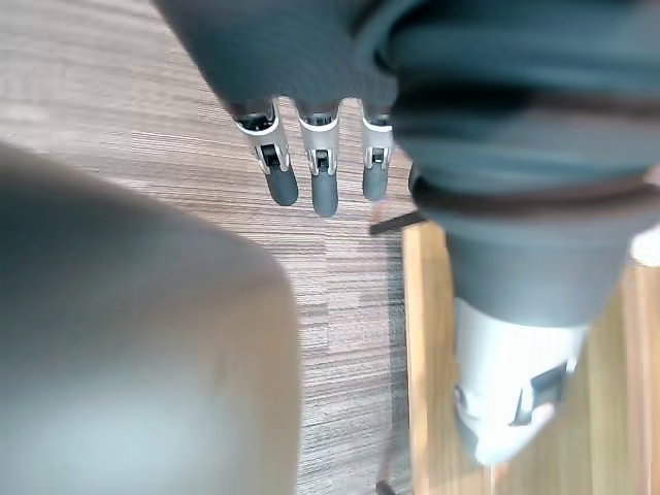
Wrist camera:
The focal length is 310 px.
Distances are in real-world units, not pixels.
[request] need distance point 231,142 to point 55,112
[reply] Roughly 24.6 centimeters in a straight line.
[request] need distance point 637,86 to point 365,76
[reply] Roughly 4.8 centimeters in a straight line.
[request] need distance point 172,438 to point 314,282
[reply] Roughly 52.6 centimeters in a straight line.
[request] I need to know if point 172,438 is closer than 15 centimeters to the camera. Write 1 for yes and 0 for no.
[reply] 1
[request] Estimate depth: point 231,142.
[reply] 54.9 centimeters from the camera.
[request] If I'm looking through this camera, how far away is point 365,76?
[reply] Roughly 7.0 centimeters.
